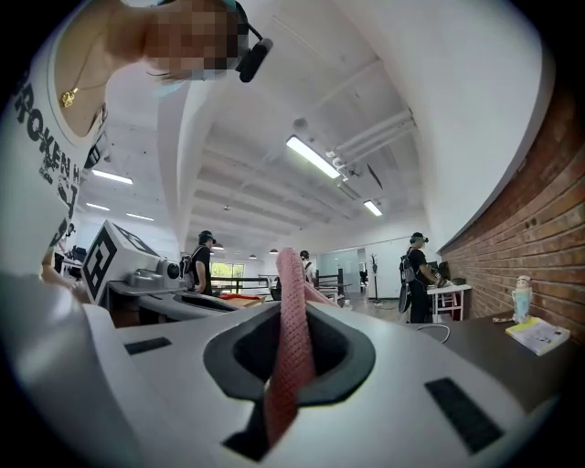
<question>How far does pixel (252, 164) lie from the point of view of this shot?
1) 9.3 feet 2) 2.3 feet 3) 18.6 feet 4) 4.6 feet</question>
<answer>1) 9.3 feet</answer>
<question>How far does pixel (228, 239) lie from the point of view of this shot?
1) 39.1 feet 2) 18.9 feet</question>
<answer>2) 18.9 feet</answer>
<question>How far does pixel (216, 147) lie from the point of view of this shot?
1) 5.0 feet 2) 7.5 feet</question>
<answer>2) 7.5 feet</answer>
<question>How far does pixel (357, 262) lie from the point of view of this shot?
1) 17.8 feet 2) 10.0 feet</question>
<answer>1) 17.8 feet</answer>
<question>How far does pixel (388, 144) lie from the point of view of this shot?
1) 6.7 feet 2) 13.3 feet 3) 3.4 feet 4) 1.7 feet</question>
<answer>1) 6.7 feet</answer>
